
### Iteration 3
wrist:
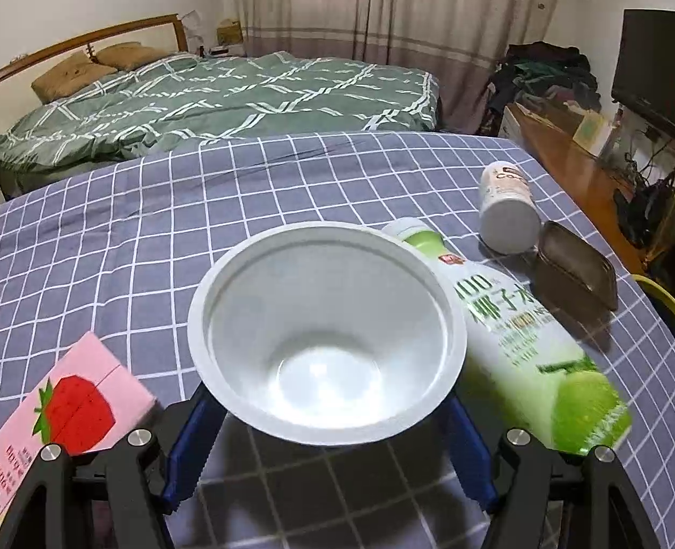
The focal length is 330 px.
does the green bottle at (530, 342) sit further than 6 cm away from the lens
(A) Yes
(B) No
A
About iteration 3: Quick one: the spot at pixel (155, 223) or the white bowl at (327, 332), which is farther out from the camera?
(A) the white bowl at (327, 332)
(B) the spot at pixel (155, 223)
B
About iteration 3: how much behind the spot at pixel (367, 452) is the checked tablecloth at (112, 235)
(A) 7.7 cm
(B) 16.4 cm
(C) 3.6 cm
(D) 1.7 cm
A

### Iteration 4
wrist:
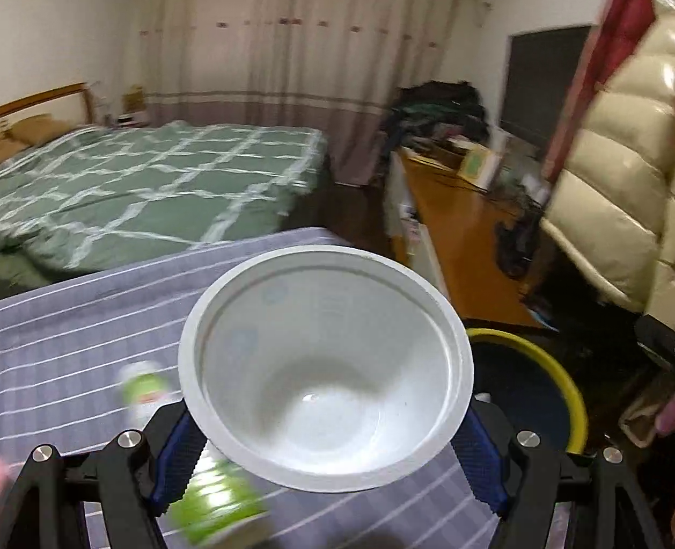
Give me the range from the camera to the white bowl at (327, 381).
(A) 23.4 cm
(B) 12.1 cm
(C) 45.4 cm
B
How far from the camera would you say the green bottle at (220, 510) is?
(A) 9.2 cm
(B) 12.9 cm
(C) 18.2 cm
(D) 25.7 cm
B
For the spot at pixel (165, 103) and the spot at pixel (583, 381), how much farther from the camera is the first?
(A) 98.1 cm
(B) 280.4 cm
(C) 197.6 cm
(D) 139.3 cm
C

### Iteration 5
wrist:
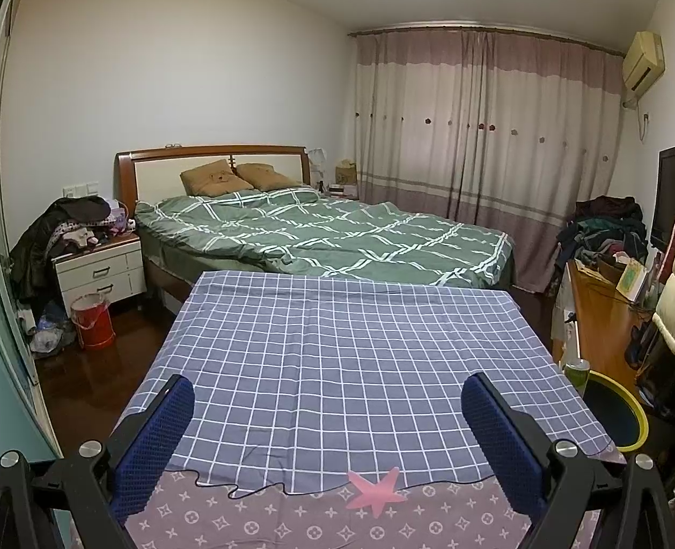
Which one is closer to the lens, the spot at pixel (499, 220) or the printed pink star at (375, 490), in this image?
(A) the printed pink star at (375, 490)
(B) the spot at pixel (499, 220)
A
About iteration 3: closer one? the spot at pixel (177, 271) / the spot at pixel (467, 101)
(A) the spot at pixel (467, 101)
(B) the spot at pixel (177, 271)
B
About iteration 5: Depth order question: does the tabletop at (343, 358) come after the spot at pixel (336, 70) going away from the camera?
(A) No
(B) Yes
A
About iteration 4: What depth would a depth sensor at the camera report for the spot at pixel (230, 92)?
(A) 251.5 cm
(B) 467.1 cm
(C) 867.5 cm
A
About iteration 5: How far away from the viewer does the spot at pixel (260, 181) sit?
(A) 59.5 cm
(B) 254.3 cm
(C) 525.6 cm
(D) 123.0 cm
B
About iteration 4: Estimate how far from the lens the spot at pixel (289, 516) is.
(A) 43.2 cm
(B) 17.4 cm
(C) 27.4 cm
B
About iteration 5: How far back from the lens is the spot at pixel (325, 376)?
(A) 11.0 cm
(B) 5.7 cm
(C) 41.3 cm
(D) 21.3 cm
C
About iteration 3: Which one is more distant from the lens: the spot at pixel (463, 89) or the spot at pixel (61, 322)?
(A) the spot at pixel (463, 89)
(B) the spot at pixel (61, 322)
A
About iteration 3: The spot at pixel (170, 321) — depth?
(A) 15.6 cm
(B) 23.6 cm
A
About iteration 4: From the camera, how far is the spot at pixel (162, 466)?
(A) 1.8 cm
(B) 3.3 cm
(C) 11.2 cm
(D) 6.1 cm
D
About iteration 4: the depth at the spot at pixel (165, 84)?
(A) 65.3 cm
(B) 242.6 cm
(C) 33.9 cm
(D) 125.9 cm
B
